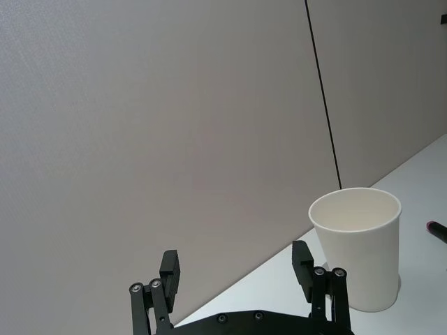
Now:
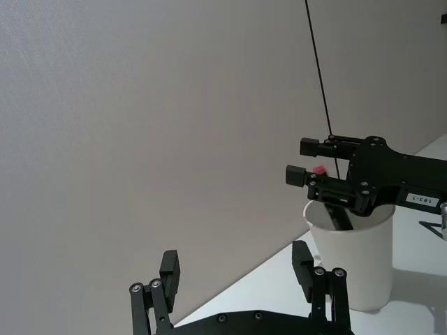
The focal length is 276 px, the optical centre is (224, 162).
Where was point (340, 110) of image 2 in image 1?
[340, 110]
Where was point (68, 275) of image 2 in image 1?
[68, 276]
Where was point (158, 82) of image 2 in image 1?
[158, 82]
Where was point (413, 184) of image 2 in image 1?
moved
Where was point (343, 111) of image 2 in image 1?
[344, 111]
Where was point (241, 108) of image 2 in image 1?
[241, 108]
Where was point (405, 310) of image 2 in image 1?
[406, 311]
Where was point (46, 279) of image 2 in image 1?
[46, 280]
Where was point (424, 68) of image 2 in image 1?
[425, 68]
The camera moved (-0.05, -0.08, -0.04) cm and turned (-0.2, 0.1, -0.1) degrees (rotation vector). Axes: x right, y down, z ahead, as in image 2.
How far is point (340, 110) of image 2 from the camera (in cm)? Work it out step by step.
Same point in image 1: (340, 110)
Lens distortion: small
With the camera's turn undone = (340, 110) rotated by (0.2, -0.1, 0.1) degrees = (340, 109)
Disparity in y = 109 - 110 = -1 px, too small to triangulate
Depth by eye ≈ 47.5 cm
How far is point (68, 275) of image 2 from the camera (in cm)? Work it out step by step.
Same point in image 1: (68, 276)
Lens distortion: small
With the camera's turn undone = (68, 276) rotated by (0.2, -0.1, 0.1) degrees = (67, 275)
Disparity in x = 67 - 68 = -1 px, too small to triangulate
Depth by eye ≈ 29.3 cm
